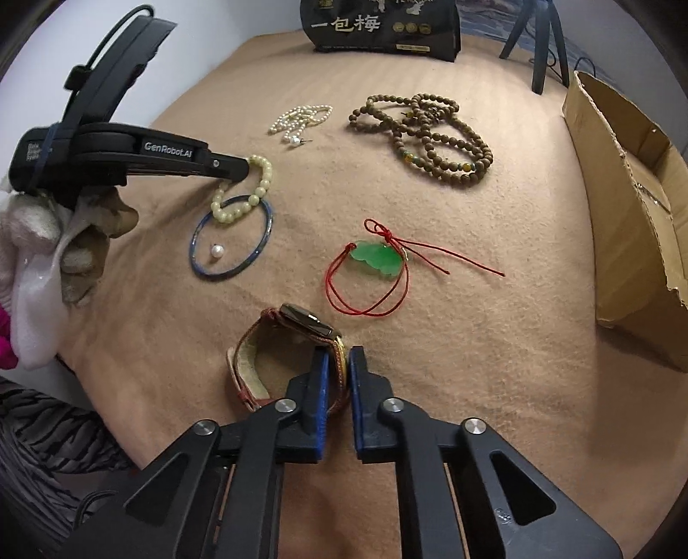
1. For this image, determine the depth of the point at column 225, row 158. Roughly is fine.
The point at column 225, row 158 lies at roughly 17 cm from the camera.
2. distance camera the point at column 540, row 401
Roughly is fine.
Looking through the camera, the point at column 540, row 401 is about 9 cm away.
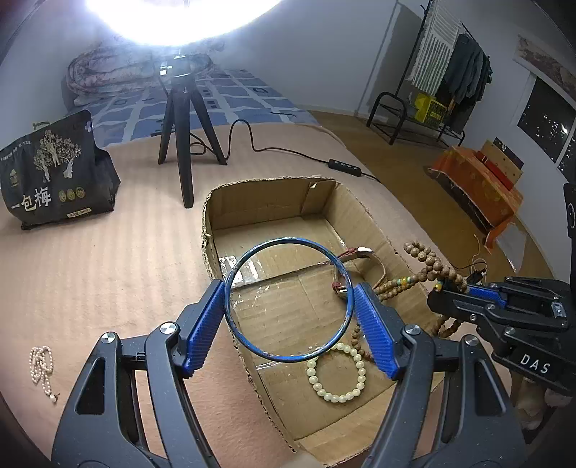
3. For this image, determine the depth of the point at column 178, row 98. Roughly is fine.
The point at column 178, row 98 lies at roughly 22 cm from the camera.
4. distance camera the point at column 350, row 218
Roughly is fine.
Looking through the camera, the point at column 350, row 218 is about 27 cm away.
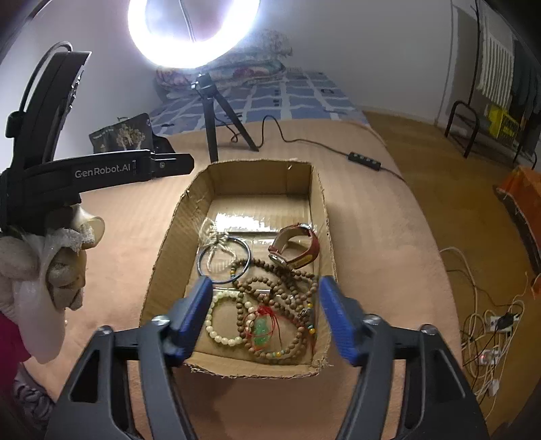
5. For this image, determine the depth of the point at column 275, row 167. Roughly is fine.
The point at column 275, row 167 lies at roughly 29 cm from the camera.
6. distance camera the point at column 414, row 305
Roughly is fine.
Looking through the camera, the point at column 414, row 305 is about 20 cm away.
